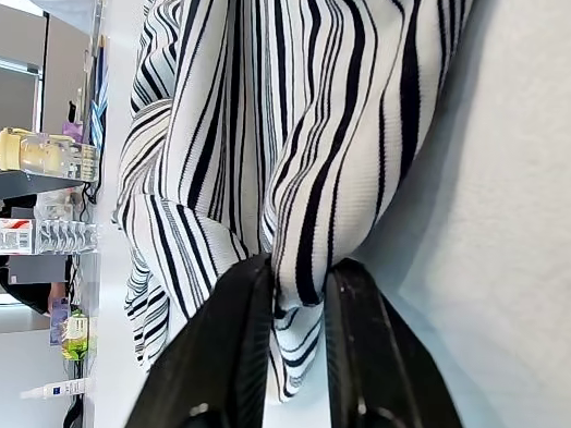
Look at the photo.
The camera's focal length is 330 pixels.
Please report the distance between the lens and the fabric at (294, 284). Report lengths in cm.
8.4 centimeters
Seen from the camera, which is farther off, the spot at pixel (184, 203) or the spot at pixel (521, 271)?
The spot at pixel (184, 203)
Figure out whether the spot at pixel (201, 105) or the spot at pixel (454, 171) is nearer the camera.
The spot at pixel (454, 171)
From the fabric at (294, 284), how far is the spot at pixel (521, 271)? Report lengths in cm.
5.1 centimeters
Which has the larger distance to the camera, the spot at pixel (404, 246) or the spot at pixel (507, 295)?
The spot at pixel (404, 246)
